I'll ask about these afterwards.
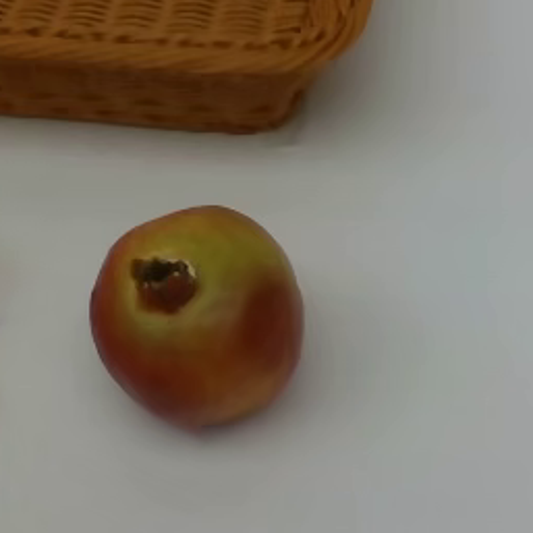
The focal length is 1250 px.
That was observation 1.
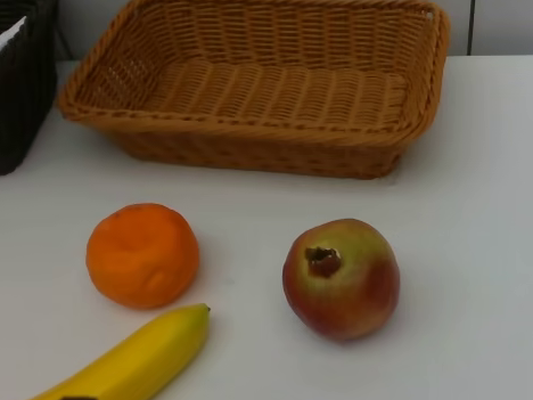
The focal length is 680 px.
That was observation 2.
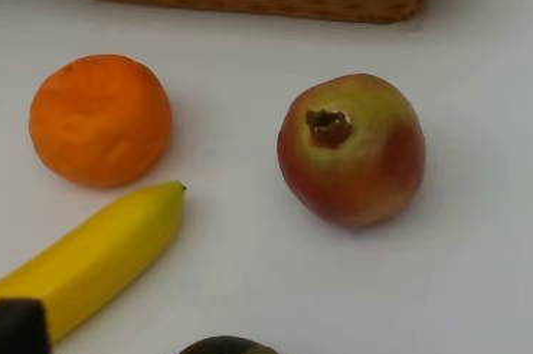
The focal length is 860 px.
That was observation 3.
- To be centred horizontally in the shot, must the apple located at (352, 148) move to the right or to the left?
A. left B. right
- A. left
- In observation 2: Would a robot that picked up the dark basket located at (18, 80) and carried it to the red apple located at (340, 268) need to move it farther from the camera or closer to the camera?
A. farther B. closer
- B. closer
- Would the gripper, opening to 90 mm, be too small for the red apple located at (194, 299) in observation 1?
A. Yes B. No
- B. No
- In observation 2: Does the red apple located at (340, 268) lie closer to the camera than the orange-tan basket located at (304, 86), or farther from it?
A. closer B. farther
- A. closer
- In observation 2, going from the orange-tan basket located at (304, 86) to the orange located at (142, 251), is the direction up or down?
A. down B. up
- A. down
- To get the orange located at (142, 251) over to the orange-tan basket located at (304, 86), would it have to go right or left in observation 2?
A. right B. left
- A. right
